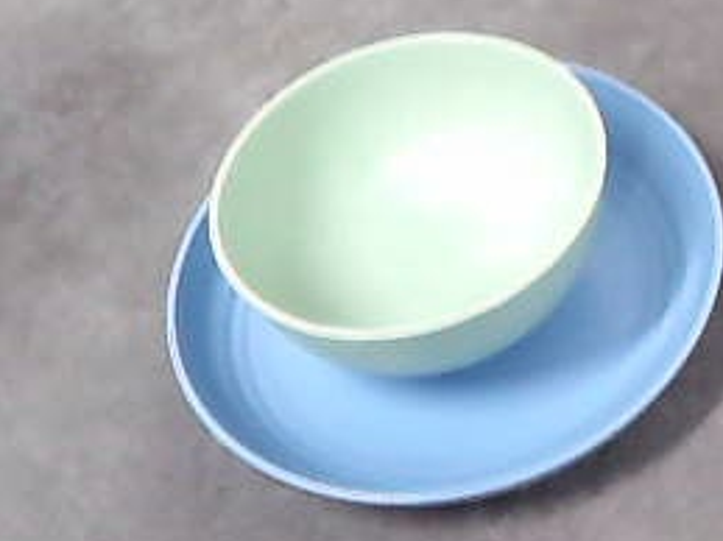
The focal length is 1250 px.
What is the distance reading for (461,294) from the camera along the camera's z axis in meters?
0.45

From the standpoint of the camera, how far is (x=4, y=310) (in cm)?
51.5

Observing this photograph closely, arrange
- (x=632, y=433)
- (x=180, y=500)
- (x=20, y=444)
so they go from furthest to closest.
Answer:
(x=20, y=444) → (x=180, y=500) → (x=632, y=433)

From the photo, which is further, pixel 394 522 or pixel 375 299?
pixel 375 299

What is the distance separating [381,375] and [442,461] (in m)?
0.05

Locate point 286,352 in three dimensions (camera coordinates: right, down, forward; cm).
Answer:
(-2.7, 3.0, 45.7)

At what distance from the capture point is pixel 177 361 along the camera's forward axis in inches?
17.28

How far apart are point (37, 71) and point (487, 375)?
290mm

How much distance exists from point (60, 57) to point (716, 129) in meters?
0.30

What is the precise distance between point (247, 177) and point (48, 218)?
12.6 centimetres

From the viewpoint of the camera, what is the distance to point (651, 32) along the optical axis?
52.3 cm

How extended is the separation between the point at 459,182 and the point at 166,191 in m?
0.13

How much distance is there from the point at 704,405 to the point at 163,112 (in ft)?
0.92

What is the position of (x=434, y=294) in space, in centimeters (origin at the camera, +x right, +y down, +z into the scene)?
(2.6, 0.8, 45.3)

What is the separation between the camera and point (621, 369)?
1.361 ft

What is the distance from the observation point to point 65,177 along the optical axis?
55.5 cm

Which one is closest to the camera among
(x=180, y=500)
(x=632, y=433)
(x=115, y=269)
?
(x=632, y=433)

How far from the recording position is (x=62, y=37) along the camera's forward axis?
61.7 centimetres

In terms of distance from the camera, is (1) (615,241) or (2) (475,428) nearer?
(2) (475,428)

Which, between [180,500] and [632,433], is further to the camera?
[180,500]

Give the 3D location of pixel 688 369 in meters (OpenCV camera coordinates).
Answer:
(0.109, 0.033, 0.415)

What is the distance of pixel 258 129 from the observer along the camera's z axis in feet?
1.50

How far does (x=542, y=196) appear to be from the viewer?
1.466 ft
